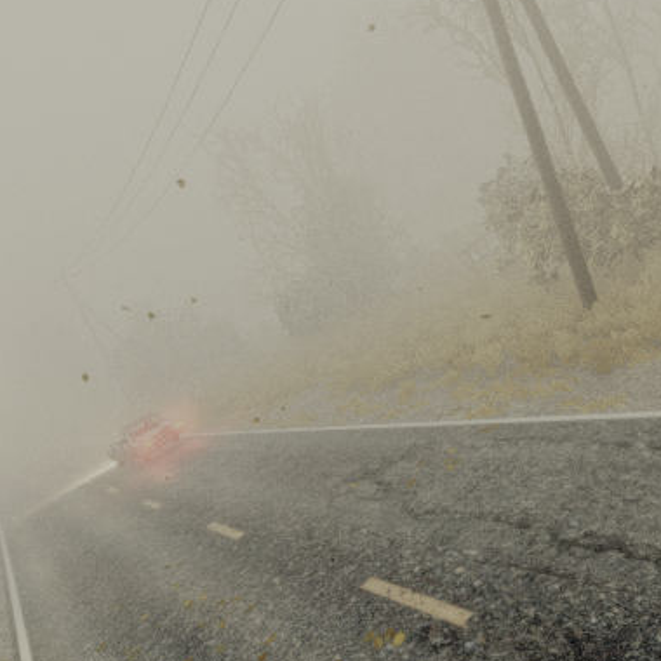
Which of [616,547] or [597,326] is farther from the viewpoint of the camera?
[597,326]

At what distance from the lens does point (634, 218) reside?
12.4m

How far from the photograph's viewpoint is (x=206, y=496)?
1185cm

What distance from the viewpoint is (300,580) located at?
6.60 meters

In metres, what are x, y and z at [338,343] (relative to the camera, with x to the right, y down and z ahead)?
(0.26, 0.63, 22.76)

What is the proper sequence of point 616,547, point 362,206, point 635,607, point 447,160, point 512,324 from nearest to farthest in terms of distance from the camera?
point 635,607, point 616,547, point 512,324, point 362,206, point 447,160

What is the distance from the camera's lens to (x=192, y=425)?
23201 millimetres

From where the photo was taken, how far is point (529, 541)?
5.30m

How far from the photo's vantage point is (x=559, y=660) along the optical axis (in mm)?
3860

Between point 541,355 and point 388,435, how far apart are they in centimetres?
302

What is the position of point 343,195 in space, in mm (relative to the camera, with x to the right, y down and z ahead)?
(538, -6270, 27507)

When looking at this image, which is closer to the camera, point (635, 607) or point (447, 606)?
point (635, 607)

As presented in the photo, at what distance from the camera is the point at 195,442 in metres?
18.6

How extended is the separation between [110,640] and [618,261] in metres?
13.1

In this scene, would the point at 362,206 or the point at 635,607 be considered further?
the point at 362,206

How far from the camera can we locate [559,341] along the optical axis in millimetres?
10553

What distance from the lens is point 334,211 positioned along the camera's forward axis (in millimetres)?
28047

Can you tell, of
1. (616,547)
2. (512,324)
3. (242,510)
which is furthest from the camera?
(512,324)
